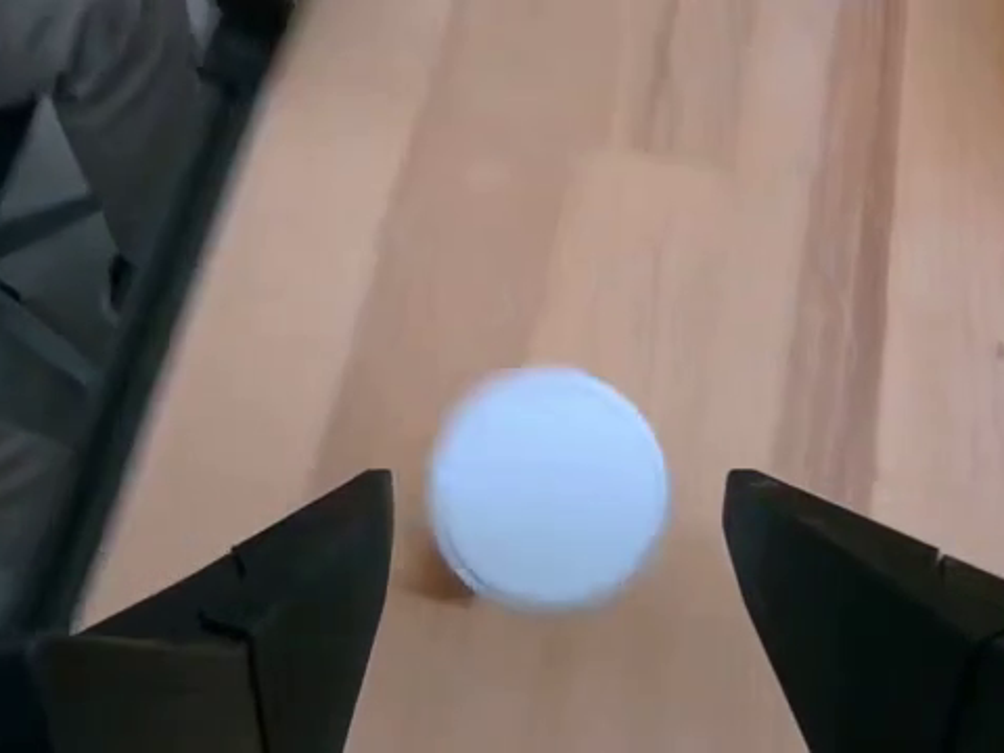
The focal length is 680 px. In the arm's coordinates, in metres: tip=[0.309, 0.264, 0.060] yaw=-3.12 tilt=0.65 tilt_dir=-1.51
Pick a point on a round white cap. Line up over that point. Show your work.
Round white cap: pixel (551, 480)
Where the gripper would land: (556, 495)
Gap right in the image ≈ -0.001 m
Gap up in the image ≈ 0.001 m
Image right, in the arm's axes = (cos(yaw), sin(yaw)) = (cos(-3.12), sin(-3.12)) = (-1.000, -0.022)
Image up, in the arm's axes = (-sin(yaw), cos(yaw)) = (0.022, -1.000)
Move = gap right · image right + gap up · image up = -0.001 · (-1.000, -0.022) + 0.001 · (0.022, -1.000) = (0.001, -0.001) m
Target = tip + move = (0.309, 0.264) + (0.001, -0.001) = (0.310, 0.263) m
Length of the move = √(0.001² + (-0.001)²) = 0.001 m
Already lined up (within 0.02 m)? 0.001 < 0.02, so yes
